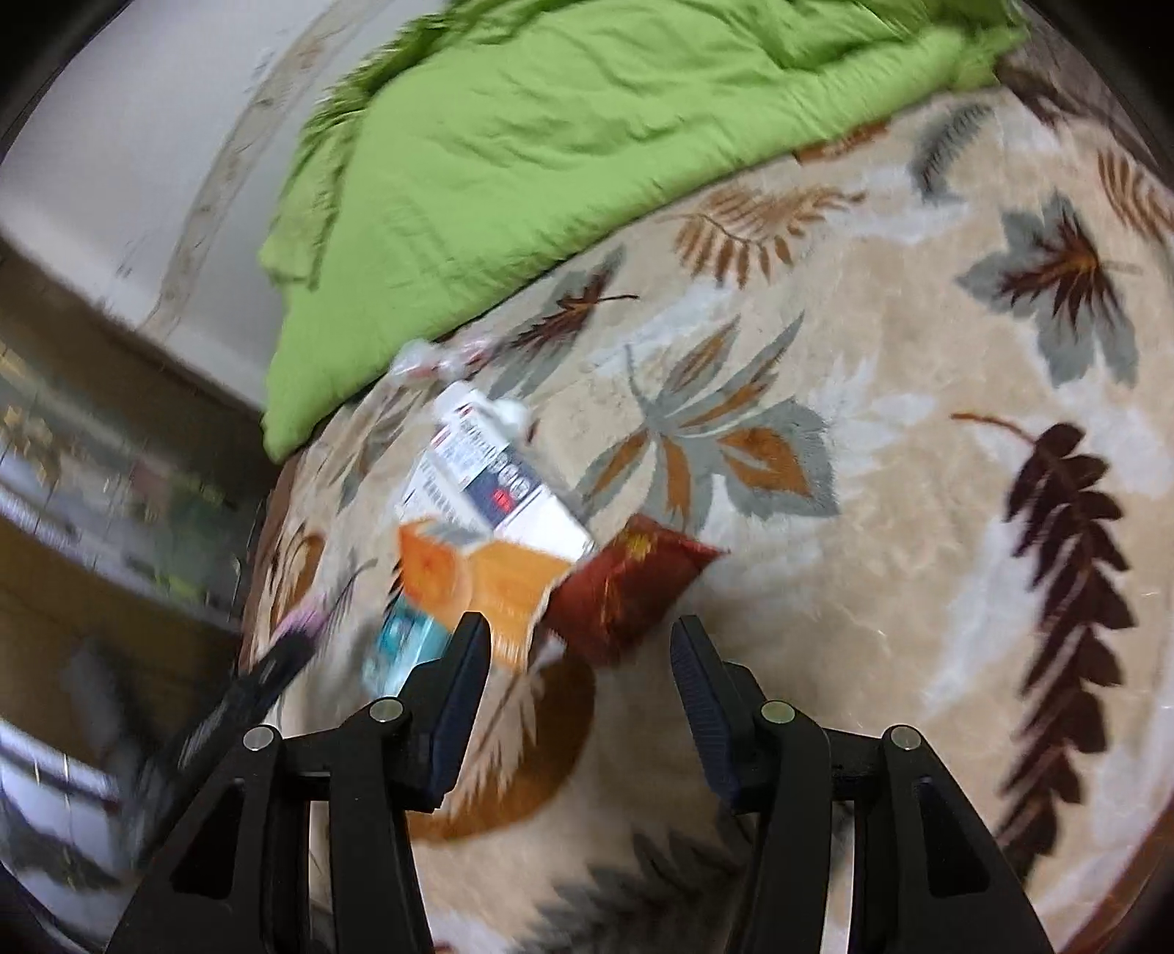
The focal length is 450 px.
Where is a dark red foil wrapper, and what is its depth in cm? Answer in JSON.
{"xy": [624, 580], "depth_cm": 17.3}
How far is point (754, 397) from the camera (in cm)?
20.2
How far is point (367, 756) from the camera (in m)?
0.063
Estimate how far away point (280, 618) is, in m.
0.452
